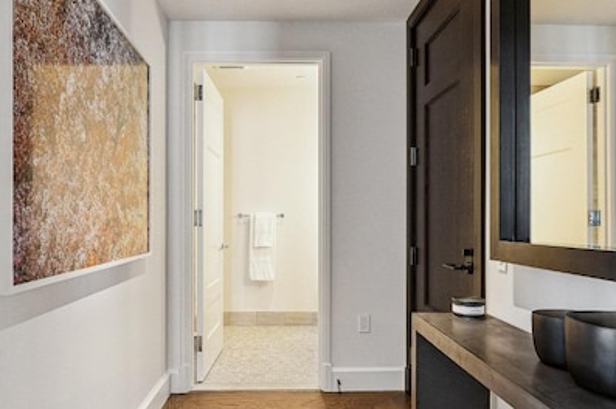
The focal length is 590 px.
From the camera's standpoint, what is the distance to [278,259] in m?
5.76

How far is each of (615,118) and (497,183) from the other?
2.01 feet

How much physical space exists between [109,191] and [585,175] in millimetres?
1555

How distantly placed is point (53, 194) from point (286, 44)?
226 centimetres

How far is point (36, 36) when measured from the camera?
1.51 meters

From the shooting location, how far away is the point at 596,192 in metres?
1.51

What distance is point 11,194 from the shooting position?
4.40 feet

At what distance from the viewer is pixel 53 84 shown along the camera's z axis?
1.61 meters

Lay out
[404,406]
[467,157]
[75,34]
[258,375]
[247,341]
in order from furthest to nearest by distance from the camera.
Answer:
[247,341]
[258,375]
[404,406]
[467,157]
[75,34]

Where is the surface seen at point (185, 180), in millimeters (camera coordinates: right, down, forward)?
(-731, -142, 3505)

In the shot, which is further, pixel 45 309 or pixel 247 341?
pixel 247 341

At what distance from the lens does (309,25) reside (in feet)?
11.8

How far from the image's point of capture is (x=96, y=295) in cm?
209

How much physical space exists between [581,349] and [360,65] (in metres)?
2.63

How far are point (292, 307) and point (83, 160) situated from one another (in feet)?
13.4

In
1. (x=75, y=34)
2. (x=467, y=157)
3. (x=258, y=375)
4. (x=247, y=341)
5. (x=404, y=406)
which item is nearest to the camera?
(x=75, y=34)

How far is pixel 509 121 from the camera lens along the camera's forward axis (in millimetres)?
1957

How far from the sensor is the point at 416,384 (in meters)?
2.17

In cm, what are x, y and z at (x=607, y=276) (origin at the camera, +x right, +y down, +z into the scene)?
(69, 17, 140)

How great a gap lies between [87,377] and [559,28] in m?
1.84

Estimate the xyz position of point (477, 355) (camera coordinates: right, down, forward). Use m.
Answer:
(0.44, 0.40, 1.57)

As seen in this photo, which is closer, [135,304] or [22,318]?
[22,318]
